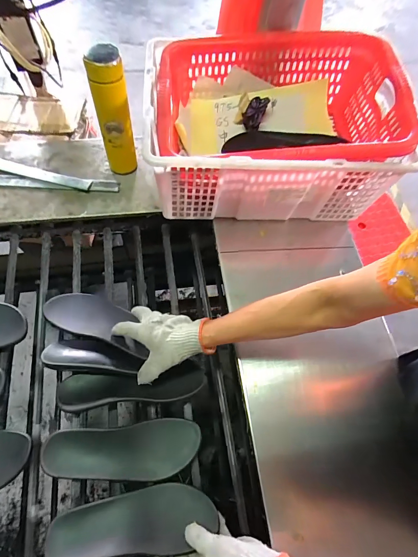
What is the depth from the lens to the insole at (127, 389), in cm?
53.0
